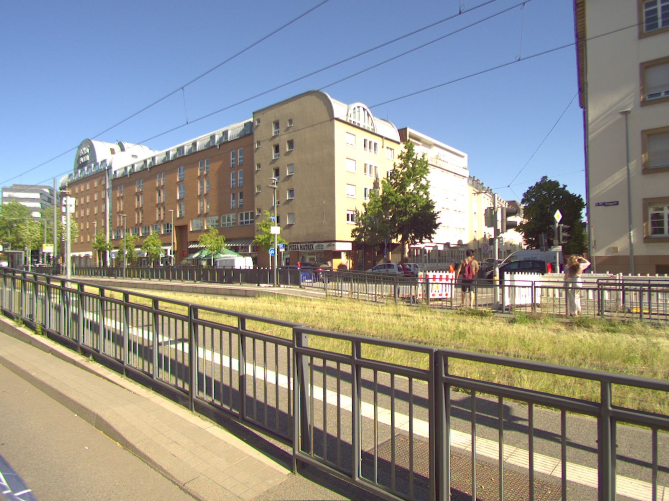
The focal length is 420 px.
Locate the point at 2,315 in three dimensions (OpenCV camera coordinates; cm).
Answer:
(-682, 129, 831)

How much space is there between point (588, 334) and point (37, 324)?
9887 mm

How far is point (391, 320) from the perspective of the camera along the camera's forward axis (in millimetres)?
10428

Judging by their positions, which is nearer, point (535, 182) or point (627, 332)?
point (627, 332)

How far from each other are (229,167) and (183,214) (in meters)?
12.5

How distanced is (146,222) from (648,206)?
69.1m

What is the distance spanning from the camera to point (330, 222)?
43.2m

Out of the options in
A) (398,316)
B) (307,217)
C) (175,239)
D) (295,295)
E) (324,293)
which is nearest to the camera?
(398,316)

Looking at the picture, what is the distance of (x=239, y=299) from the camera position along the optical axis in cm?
1676

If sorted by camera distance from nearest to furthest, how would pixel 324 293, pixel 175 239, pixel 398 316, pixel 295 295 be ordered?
pixel 398 316
pixel 295 295
pixel 324 293
pixel 175 239

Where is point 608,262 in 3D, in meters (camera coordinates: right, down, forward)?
(13.41, 0.57, 20.93)

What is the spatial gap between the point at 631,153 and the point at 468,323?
1653 centimetres

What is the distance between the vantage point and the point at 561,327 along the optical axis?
942 cm

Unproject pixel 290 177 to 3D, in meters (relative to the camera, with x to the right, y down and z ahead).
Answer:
(-5.05, -8.03, 46.91)

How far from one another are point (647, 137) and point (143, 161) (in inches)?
2858

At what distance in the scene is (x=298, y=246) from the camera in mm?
46203

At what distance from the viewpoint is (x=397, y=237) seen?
4572 cm

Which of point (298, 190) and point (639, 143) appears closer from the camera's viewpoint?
point (639, 143)

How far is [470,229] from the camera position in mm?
71289

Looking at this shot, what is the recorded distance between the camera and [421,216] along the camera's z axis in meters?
42.1

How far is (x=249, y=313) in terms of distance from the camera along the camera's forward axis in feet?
40.0

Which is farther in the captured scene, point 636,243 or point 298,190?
point 298,190

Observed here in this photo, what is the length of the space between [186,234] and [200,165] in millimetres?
11140
